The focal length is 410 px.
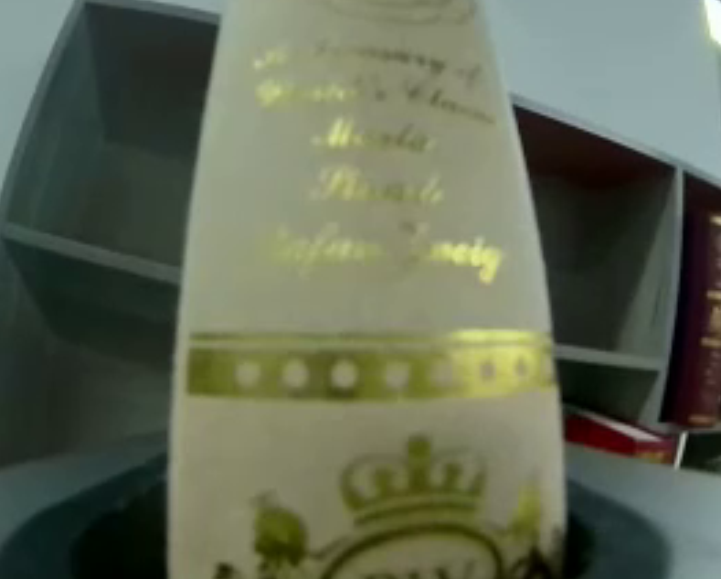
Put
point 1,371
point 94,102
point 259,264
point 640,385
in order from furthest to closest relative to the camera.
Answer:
point 640,385 → point 94,102 → point 1,371 → point 259,264

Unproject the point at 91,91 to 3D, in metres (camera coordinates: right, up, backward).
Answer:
(-0.265, 0.186, -0.329)

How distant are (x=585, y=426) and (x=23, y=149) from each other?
561 millimetres

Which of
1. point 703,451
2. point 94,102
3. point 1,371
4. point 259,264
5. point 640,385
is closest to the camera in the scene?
point 259,264

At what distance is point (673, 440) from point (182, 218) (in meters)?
0.52

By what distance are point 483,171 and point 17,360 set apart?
16.88 inches

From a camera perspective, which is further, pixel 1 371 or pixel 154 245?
pixel 154 245

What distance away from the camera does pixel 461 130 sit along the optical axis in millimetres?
66

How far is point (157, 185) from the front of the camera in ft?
1.32

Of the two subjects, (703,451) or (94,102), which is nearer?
(94,102)

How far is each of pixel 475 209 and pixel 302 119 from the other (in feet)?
0.10

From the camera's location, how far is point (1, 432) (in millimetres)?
300

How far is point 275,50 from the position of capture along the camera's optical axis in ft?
0.22

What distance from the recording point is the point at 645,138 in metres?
0.54

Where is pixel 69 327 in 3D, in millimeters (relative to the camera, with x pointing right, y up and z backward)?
(-308, -50, -389)

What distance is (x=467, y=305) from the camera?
0.06 meters

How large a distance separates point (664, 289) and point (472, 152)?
430 millimetres

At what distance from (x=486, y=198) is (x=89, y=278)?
404 millimetres

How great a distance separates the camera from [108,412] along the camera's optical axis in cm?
40.2

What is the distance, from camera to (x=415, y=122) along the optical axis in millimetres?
64

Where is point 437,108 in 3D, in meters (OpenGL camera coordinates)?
(0.013, 0.031, -0.065)

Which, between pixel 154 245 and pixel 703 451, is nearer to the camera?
pixel 154 245

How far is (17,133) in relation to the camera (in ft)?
1.23
